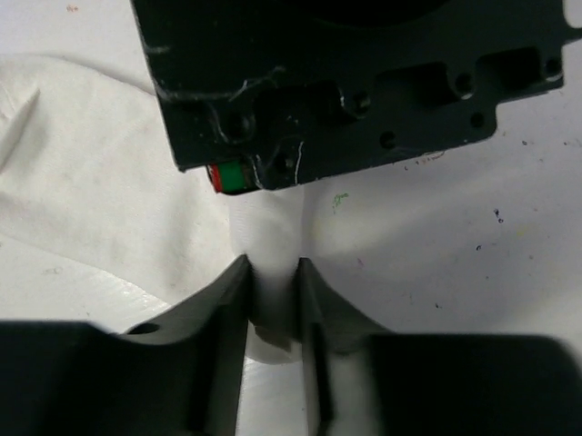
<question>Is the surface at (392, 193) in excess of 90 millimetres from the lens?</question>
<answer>Yes.</answer>
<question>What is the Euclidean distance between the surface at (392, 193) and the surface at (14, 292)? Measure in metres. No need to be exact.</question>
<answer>0.19 metres.</answer>
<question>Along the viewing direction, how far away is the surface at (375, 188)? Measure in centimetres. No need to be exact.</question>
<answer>16 centimetres.</answer>
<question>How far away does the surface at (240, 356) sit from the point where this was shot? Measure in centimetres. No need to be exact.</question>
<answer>12 centimetres.</answer>
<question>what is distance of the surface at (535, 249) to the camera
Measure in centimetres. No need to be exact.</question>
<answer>15 centimetres.</answer>
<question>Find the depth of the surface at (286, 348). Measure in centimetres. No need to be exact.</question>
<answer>14 centimetres.</answer>
